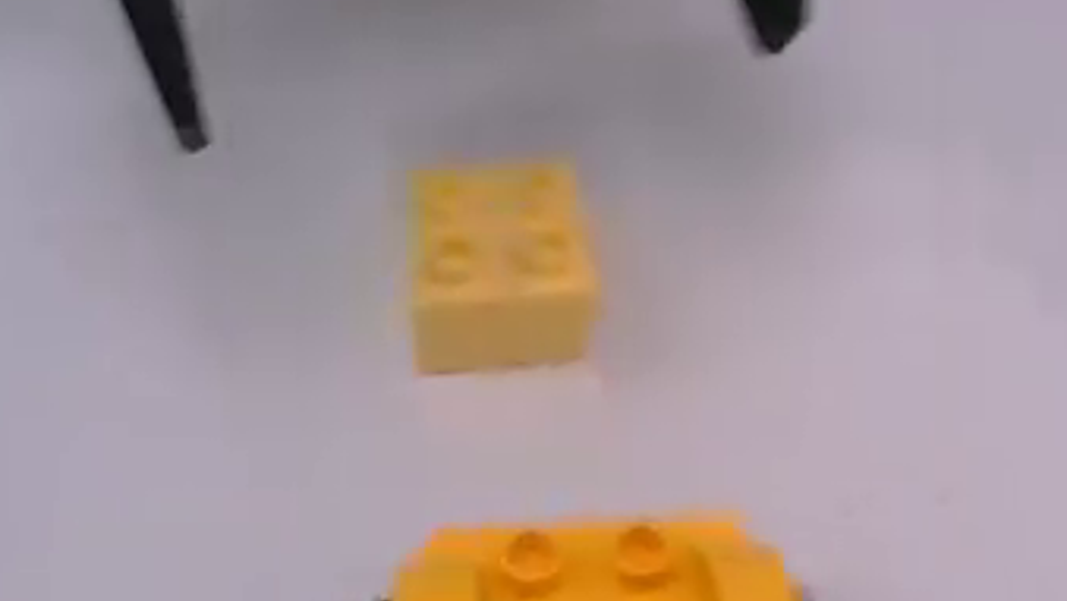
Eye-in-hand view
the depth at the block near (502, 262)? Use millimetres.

The block near (502, 262) sits 222 millimetres from the camera.

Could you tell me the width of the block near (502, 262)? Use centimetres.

The span of the block near (502, 262) from edge to edge is 3.3 centimetres.

